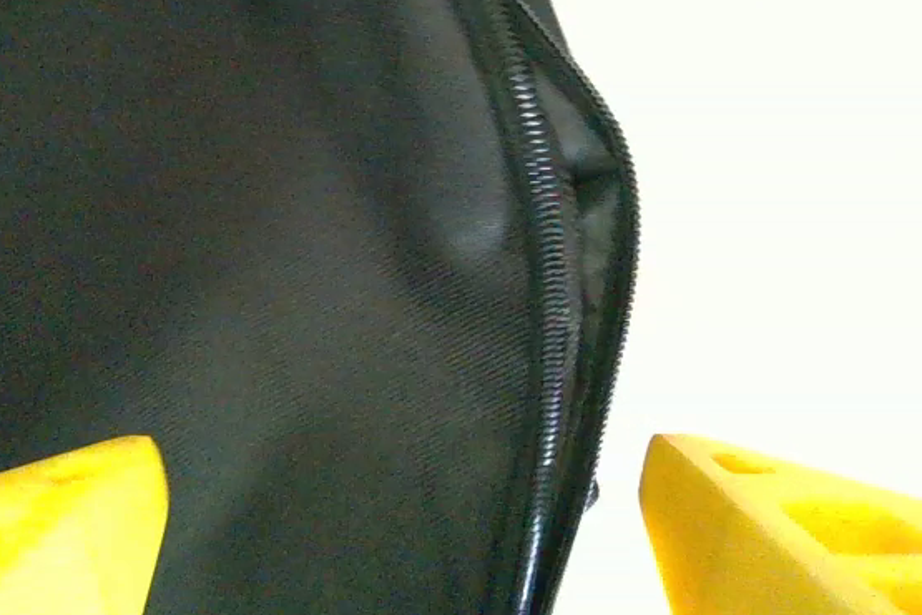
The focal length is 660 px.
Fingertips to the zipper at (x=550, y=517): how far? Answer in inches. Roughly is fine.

The zipper at (x=550, y=517) is 2 inches away.

